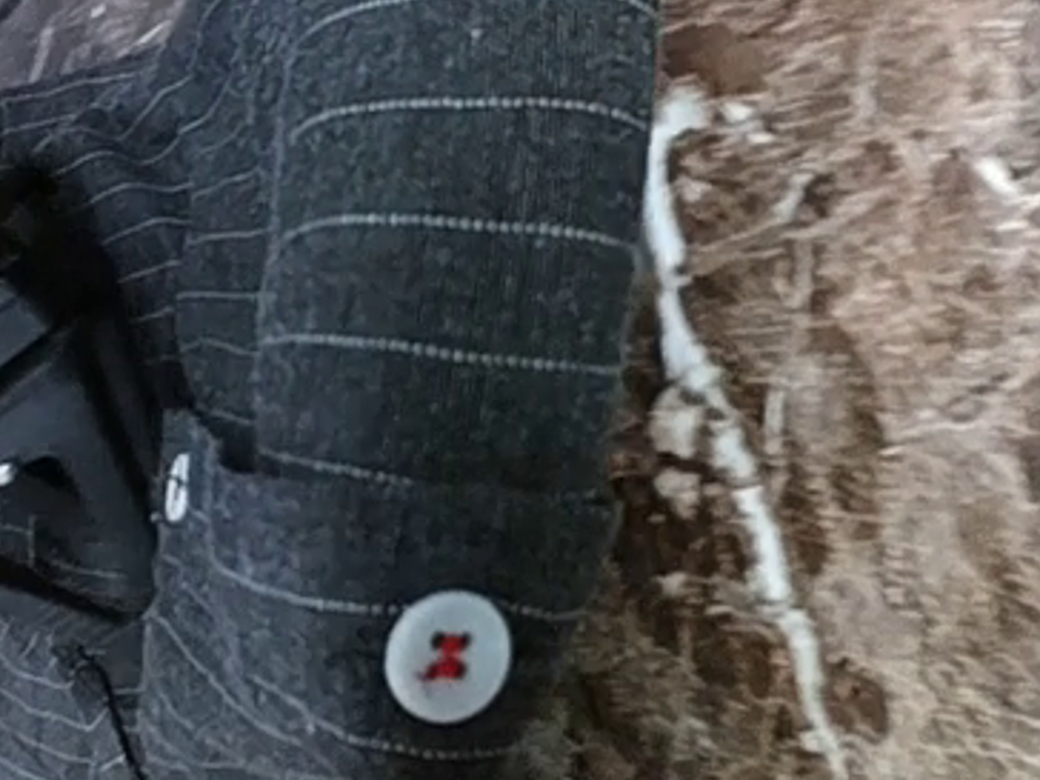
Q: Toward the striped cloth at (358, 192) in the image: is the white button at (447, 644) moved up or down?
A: up
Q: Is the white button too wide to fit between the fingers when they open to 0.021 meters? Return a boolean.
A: False
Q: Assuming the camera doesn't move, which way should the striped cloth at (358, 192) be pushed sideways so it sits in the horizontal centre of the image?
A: right
